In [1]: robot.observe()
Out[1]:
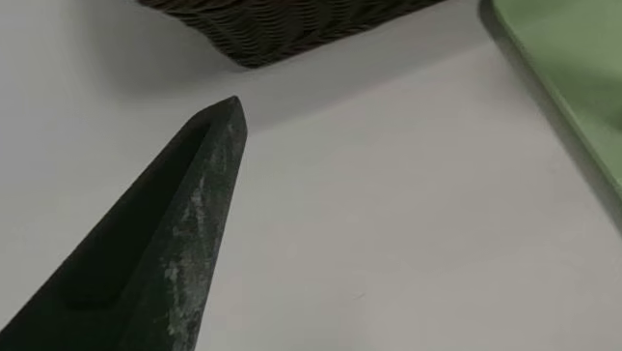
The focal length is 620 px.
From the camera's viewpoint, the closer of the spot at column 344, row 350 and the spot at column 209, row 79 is the spot at column 344, row 350.
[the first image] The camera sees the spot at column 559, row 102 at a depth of 13.4 inches.
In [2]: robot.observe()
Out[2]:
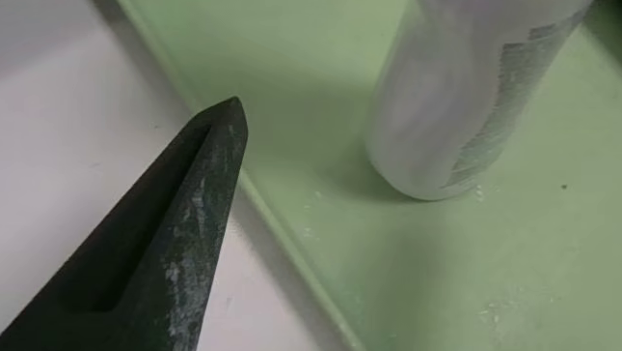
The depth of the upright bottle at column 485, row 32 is 4.3 inches.
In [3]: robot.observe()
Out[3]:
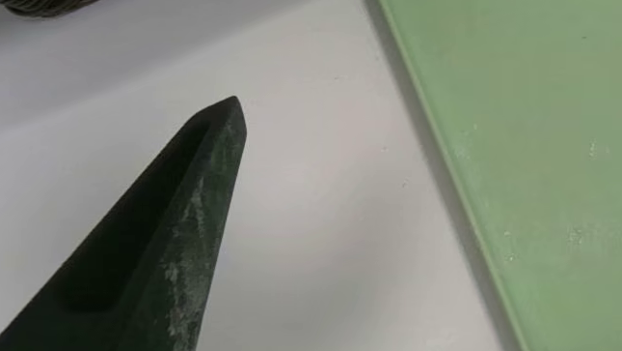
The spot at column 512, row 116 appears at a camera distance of 10.5 inches.
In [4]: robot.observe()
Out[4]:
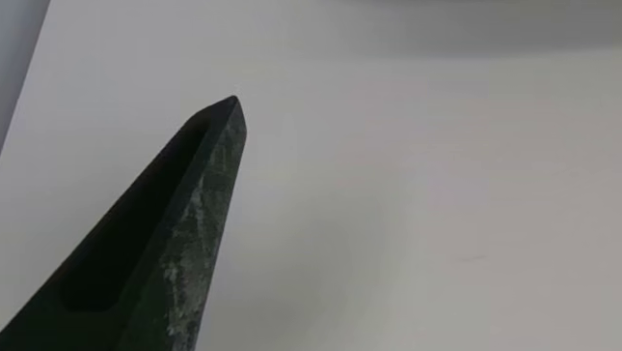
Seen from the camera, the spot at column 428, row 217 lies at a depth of 13.0 inches.
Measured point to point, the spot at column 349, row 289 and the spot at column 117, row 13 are 9.8 inches apart.
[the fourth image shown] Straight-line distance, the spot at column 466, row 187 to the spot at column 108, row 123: 8.6 inches.
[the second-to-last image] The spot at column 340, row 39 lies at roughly 11.7 inches from the camera.
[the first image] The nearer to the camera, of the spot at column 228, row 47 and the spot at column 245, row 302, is the spot at column 245, row 302.
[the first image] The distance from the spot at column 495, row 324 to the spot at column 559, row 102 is 5.3 inches.
